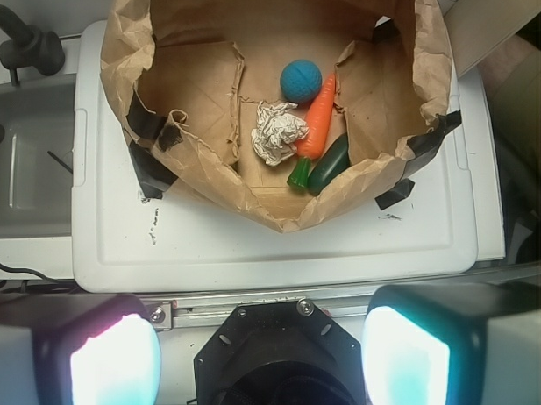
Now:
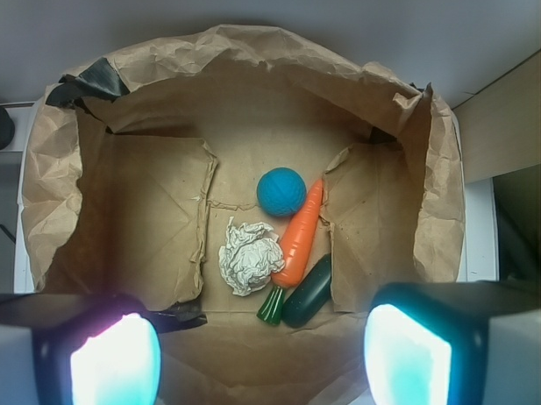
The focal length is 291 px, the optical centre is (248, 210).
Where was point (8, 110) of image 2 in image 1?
[60, 41]
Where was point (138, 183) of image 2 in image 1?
[179, 85]
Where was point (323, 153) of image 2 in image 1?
[333, 55]
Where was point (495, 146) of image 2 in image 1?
[474, 33]
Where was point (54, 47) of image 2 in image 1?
out of view
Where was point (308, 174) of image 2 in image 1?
[321, 67]
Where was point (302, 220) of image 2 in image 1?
[320, 102]
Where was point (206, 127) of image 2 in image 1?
[233, 37]
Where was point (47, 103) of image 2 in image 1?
out of view
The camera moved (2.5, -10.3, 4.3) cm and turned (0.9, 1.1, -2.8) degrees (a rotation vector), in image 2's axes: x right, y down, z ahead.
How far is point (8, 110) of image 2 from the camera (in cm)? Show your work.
In image 1: (60, 41)
Lens distortion: too large to triangulate
Estimated depth ≈ 27.2 cm
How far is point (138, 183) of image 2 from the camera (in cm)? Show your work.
In image 1: (179, 85)
Lens distortion: small
Without the rotation = (179, 85) rotated by (-0.9, -1.1, 2.8) degrees = (180, 86)
Disparity in y = 86 − 183 = -97 px
Pixels from centre = 86 − 210 = -124 px
Depth = (focal length × move down − pixels from centre × move ahead) ÷ disparity = (291 × (-10.3) − (-124) × 4.3) ÷ (-97) = (-2997.3 − (-533.2)) ÷ (-97) = -2464.1 ÷ (-97) = 25.4 cm
